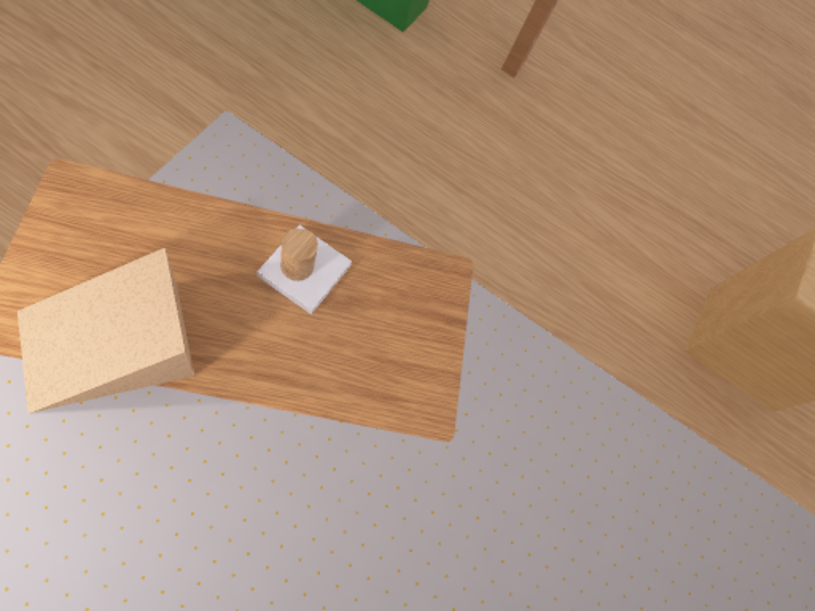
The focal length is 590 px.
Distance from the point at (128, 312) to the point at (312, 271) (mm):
245
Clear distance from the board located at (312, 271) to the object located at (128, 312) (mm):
108
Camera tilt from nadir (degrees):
26
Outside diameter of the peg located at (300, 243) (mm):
47
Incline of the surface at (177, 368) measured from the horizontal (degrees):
90
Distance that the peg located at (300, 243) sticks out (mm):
68
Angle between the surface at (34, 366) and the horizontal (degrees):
29
